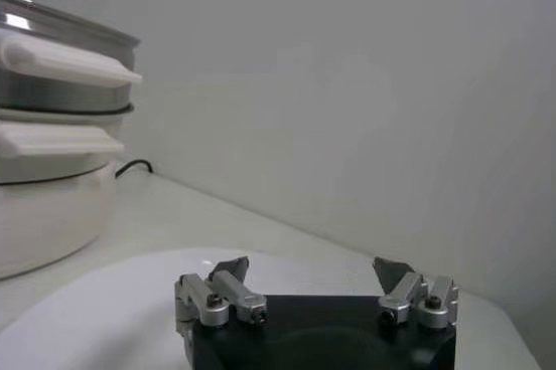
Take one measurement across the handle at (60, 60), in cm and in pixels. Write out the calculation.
True span ~ 2.5 cm
Edges: (56, 79), (65, 45)
Apparent span = sqrt((65 - 56)**2 + (79 - 45)**2) = 35 px
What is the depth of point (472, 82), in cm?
44.5
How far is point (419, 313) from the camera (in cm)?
15.1
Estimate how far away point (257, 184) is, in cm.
56.8
